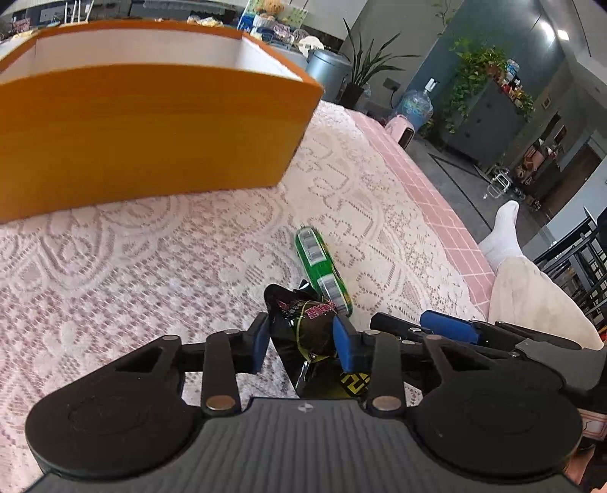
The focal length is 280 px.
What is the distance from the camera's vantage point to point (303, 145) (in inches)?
14.87

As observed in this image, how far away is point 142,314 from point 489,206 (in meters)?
2.701

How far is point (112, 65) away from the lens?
0.109 meters

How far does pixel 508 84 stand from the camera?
198.7 centimetres

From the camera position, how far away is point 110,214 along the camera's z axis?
0.612 feet

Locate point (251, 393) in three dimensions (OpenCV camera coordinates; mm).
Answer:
(-33, 87, 158)

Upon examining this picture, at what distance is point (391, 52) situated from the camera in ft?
5.634

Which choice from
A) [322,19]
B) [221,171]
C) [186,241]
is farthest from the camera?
[322,19]

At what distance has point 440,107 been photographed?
7.302ft

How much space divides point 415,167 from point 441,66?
219.9 cm

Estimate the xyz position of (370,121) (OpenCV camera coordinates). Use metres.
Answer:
(0.152, -0.304, 0.596)

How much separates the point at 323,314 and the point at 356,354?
0.143ft

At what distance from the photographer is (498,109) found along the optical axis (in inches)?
83.12

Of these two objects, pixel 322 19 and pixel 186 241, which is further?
pixel 322 19

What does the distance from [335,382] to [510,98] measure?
3.255m

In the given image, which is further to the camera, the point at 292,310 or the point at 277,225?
the point at 277,225

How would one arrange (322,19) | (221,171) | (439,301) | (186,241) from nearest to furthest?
(186,241) → (221,171) → (439,301) → (322,19)

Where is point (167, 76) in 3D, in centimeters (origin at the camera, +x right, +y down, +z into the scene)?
(-8.6, -11.1, 13.7)

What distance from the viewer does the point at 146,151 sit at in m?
0.175

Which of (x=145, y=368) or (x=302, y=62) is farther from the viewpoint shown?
(x=302, y=62)

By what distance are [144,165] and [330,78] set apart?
60.46 inches

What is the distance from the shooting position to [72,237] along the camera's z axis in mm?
159

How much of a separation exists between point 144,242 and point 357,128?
0.472 meters
